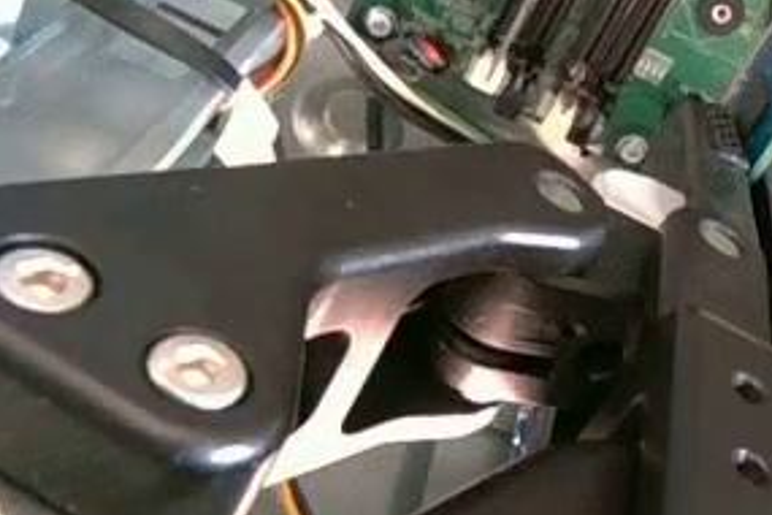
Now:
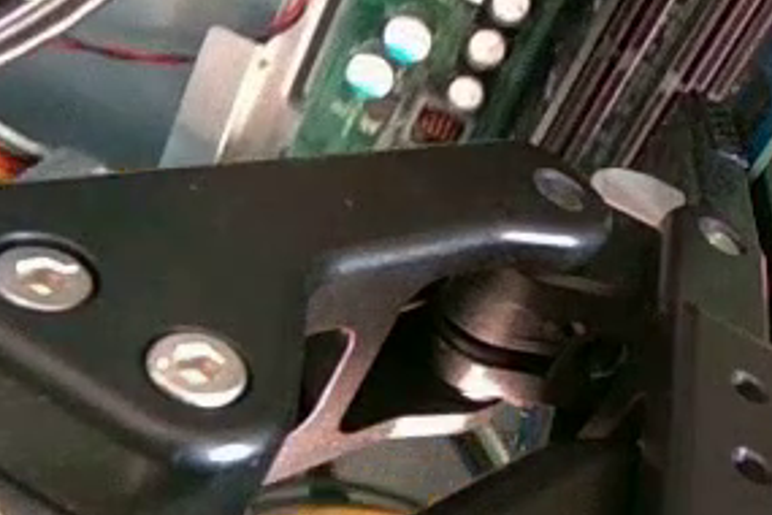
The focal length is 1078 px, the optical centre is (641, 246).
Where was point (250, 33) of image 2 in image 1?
out of view
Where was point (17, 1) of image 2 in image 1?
out of view
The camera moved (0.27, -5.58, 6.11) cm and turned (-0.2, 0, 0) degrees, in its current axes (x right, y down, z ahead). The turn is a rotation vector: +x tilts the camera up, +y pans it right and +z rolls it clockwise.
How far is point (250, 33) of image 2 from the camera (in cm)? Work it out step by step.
Same point in image 1: out of view, so can't triangulate
Depth ≈ 19.7 cm
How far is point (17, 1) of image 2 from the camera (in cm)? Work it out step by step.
Same point in image 1: out of view, so can't triangulate
Depth ≈ 13.2 cm
